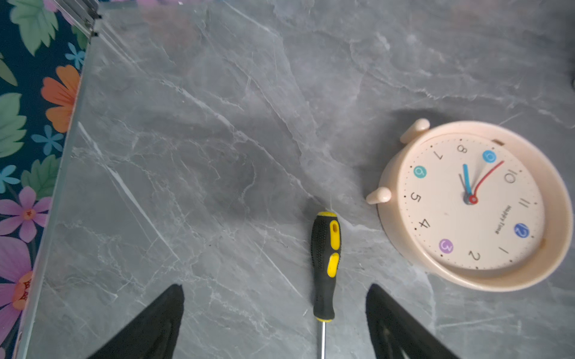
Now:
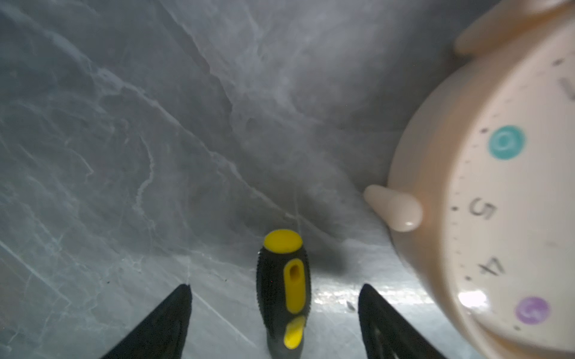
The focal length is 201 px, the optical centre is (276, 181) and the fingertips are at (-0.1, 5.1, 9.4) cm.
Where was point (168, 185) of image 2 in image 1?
[262, 188]
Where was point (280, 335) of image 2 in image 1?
[326, 265]
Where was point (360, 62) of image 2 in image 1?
[361, 142]
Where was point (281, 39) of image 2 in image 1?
[326, 129]
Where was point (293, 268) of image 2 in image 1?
[334, 225]
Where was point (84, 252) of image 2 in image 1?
[200, 224]
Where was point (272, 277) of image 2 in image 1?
[324, 228]
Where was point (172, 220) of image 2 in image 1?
[260, 207]
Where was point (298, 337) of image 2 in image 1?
[334, 269]
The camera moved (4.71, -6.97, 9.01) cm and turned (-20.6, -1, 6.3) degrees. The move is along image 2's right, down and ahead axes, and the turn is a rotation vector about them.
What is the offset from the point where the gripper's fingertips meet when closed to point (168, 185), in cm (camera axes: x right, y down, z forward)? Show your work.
Match in image 1: (262, 188)
Lens distortion: small
Corrected for the turn = (262, 188) rotated by (20.6, 1, -6.3) degrees = (262, 115)
Shift in x = 262 - 168 = 94 px
Pixels from centre = 262 - 276 = -14 px
Depth = (focal length * move right - pixels from centre * move ahead) / shift = (201 * 4.71 - (-14) * 9.01) / 94 = (946.71 - (-126.14)) / 94 = 1072.85 / 94 = 11.4 cm
Right of the camera = (x - centre x) * depth / focal length = (168 - 276) * 11.4 / 201 = -6.1 cm
Down from the camera = (y - centre y) * depth / focal length = (185 - 181) * 11.4 / 201 = 0.2 cm
From the fingertips = (right, down, depth) - fingertips = (-6.1, 0.2, 11.4) - (-0.1, 5.1, 9.4) = (-6.0, -4.9, 2.0) cm
Between the fingers? no
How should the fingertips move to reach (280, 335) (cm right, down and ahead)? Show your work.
Match in image 1: (326, 265)
Lens distortion: small
Corrected for the turn = (326, 265) rotated by (20.6, 1, -6.3) degrees = (330, 183)
Shift in y = 183 - 335 = -152 px
Pixels from centre = 183 - 181 = 2 px
Depth = (focal length * move down - pixels from centre * move ahead) / shift = (201 * (-6.97) - 2 * 9.01) / (-152) = (-1400.97 - 18.02) / (-152) = -1418.99 / (-152) = 9.3 cm
Right of the camera ≈ 0.2 cm
Down from the camera ≈ 6.7 cm
From the fingertips = (right, down, depth) - fingertips = (0.2, 6.7, 9.3) - (-0.1, 5.1, 9.4) = (0.3, 1.6, -0.1) cm
Between the fingers? maybe
